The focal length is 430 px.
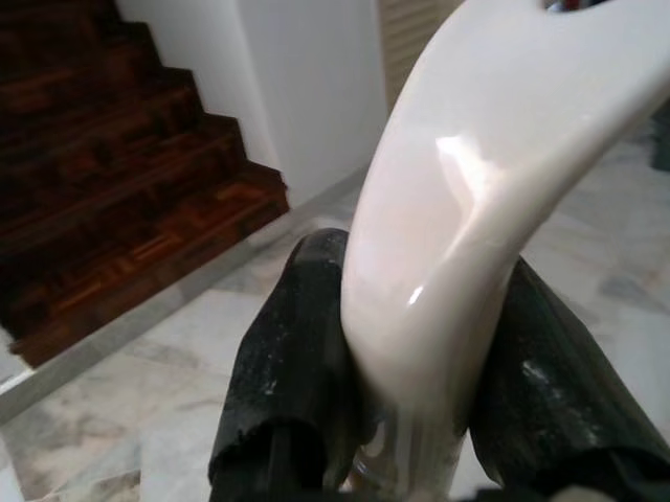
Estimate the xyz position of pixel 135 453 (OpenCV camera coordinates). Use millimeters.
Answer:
(-425, 450, 902)

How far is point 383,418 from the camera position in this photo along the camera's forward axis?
0.063 m

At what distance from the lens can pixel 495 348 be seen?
6.3cm

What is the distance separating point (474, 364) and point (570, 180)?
1.41 inches

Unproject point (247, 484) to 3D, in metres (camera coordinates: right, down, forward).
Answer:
(-0.015, 0.041, 0.072)

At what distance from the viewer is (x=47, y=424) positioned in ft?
3.275

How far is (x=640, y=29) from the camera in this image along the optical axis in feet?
0.205

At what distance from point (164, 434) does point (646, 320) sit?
1.084 m

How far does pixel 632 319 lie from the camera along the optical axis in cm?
93.5

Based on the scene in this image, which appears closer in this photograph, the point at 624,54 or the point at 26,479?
the point at 624,54

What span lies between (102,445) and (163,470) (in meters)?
0.175

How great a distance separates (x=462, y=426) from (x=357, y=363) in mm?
22

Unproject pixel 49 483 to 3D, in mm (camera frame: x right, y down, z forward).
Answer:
(-593, 503, 885)

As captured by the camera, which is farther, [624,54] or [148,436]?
[148,436]

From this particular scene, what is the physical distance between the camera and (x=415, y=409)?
2.41 inches

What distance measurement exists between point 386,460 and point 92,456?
1.086 metres

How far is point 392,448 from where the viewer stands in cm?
6.7

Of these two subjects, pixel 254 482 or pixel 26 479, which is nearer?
pixel 254 482

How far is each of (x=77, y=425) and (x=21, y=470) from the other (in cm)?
12.2

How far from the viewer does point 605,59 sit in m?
0.065

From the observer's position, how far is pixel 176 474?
2.808 feet
